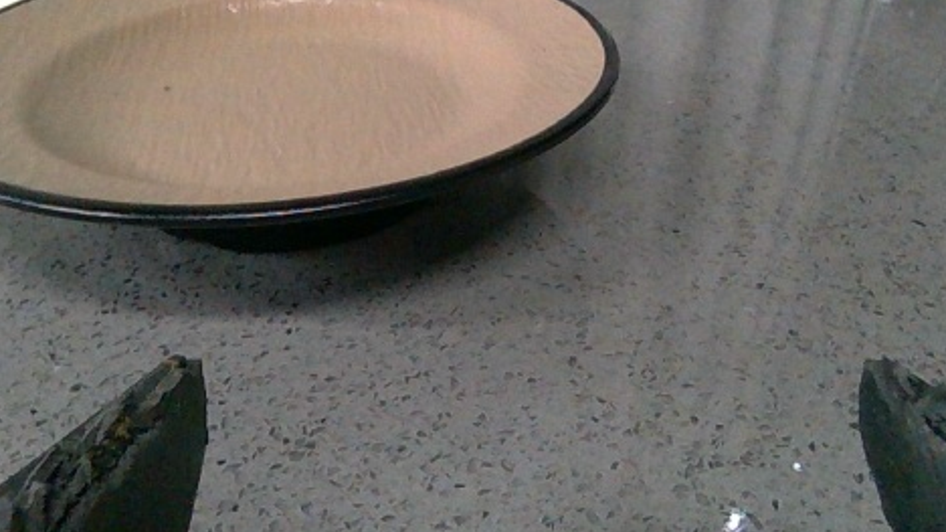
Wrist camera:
Prompt: How far is the plate seen at (x=257, y=79) laterally from where the fingertips are?
Response: Left 8.4 cm.

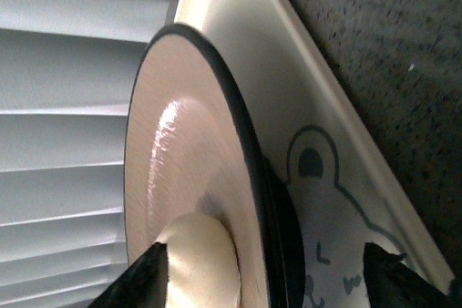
Prompt: How far is the bun seen at (x=202, y=278) laterally from where the fingertips are?
Response: Left 1.9 cm.

